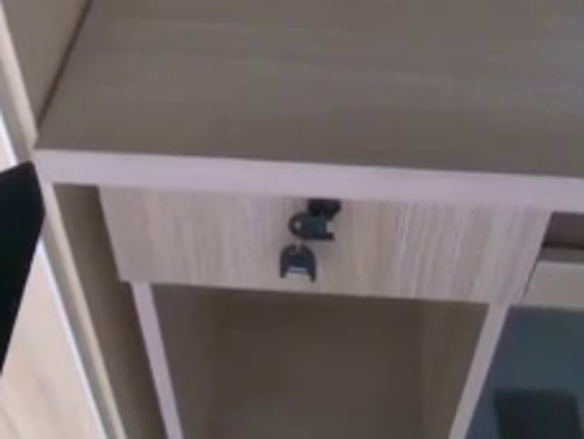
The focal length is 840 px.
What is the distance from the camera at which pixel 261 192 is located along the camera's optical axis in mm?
513

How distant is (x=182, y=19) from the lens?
0.586 metres

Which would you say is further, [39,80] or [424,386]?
[424,386]

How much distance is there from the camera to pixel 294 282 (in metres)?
0.593

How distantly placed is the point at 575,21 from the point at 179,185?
30.5 centimetres

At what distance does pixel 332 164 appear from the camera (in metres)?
0.499

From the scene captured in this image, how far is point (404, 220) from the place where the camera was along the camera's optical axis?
545mm

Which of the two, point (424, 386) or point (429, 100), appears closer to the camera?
point (429, 100)

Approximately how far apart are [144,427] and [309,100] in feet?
1.461

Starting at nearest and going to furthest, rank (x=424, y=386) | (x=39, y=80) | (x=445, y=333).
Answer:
(x=39, y=80)
(x=445, y=333)
(x=424, y=386)

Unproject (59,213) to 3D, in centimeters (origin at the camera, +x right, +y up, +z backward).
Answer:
(-15.2, 0.3, -55.1)

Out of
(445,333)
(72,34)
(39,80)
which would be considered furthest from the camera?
(445,333)

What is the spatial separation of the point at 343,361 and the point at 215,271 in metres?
0.502

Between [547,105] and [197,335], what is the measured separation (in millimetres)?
462

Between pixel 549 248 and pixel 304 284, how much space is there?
0.172m

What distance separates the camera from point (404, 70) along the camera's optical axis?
0.556 m

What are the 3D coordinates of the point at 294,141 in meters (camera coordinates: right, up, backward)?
(0.002, 0.046, -0.511)

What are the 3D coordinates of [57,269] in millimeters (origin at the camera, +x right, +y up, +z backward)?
(-165, -36, -589)

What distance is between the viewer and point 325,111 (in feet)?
1.736

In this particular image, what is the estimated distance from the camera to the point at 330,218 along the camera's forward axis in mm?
534

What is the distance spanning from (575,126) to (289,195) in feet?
0.606

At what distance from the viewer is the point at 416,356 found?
1.061 m
